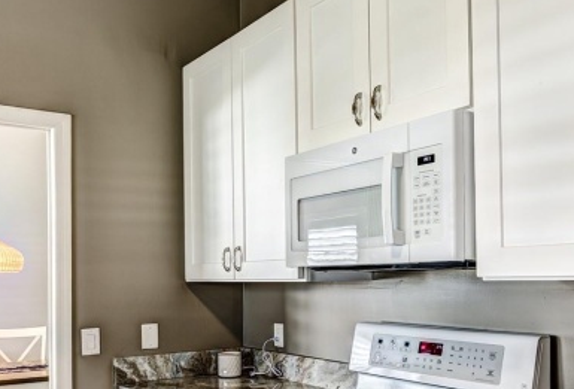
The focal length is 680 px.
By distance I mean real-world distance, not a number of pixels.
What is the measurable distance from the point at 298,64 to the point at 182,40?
1106 millimetres

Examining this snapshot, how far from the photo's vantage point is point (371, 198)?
1961 mm

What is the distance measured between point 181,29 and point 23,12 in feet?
2.27

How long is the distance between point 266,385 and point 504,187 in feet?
5.15

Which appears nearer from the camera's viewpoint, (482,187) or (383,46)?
(482,187)

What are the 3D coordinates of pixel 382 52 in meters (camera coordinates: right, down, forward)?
(0.28, -0.41, 2.03)

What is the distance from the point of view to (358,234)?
2.00 metres

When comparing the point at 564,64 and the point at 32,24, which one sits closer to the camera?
the point at 564,64

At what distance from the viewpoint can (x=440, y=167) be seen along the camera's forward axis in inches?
68.5

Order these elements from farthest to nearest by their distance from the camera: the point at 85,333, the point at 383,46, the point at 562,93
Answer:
the point at 85,333 → the point at 383,46 → the point at 562,93

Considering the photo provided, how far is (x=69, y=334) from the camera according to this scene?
114 inches

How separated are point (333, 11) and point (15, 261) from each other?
12.3 ft

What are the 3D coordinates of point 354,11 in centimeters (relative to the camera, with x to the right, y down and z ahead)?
(21, -56, 216)

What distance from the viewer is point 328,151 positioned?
7.10 ft

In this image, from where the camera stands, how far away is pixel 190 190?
124 inches

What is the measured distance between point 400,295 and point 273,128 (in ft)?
2.51

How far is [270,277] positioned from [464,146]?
3.42 feet

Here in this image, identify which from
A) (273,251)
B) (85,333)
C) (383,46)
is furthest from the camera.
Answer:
(85,333)

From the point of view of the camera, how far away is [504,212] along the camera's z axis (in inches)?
63.1

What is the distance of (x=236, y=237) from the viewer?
2750mm

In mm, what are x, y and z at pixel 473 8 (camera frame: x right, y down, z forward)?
(473, -467, 1733)

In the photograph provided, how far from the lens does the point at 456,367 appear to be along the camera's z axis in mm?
1954

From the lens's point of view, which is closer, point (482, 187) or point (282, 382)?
point (482, 187)
